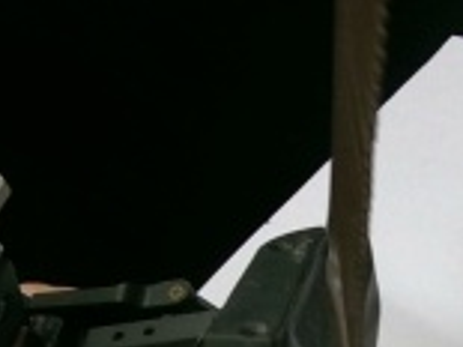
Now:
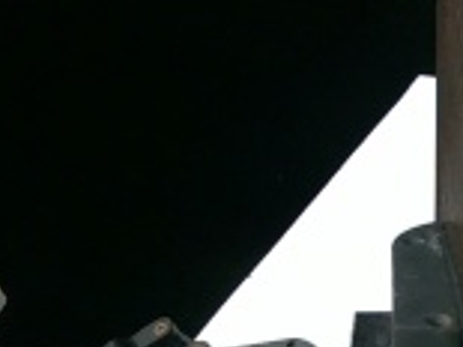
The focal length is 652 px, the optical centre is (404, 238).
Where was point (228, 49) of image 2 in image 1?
[252, 3]
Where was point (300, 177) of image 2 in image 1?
[313, 140]
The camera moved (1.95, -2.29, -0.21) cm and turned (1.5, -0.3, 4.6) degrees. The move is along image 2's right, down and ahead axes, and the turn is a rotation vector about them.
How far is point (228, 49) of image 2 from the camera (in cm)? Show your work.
In image 1: (252, 3)
Lens distortion: small
Corrected for the turn = (252, 3) rotated by (-1.5, 0.3, -4.6) degrees = (239, 35)
Disparity in y = 35 − 49 = -14 px
Pixels from centre = 35 − 238 = -203 px
Depth = (focal length × move down − pixels from centre × move ahead) / disparity = (652 × (-2.29) − (-203) × (-0.21)) / (-14) = (-1493.08 − 42.63) / (-14) = -1535.71 / (-14) = 109.7 cm
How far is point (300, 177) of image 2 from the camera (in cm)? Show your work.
In image 1: (313, 140)
Lens distortion: small
Corrected for the turn = (313, 140) rotated by (-1.5, 0.3, -4.6) degrees = (310, 165)
Disparity in y = 165 − 177 = -12 px
Pixels from centre = 165 − 238 = -73 px
Depth = (focal length × move down − pixels from centre × move ahead) / disparity = (652 × (-2.29) − (-73) × (-0.21)) / (-12) = (-1493.08 − 15.33) / (-12) = -1508.41 / (-12) = 125.7 cm
